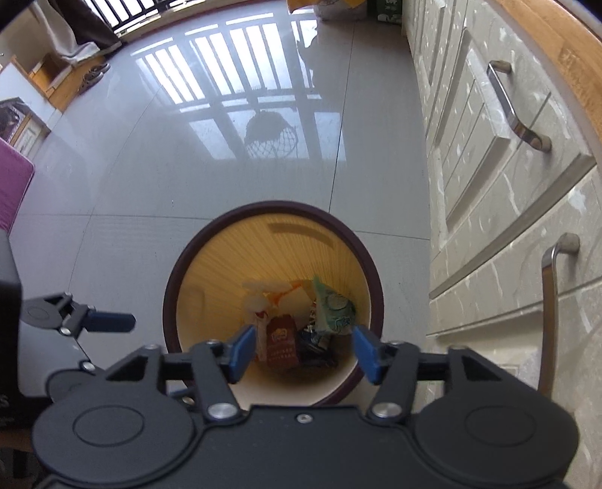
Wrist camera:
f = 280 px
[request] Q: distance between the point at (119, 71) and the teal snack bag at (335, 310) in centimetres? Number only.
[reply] 186.7
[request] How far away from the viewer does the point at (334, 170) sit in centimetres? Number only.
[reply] 62.7
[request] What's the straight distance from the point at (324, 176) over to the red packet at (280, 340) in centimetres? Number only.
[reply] 38.1
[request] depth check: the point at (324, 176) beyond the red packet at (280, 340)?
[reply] yes
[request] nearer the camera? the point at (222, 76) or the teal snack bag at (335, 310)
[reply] teal snack bag at (335, 310)
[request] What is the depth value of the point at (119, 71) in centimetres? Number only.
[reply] 112.3
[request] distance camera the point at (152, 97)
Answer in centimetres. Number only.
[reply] 89.2
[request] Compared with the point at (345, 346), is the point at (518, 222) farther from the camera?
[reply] no
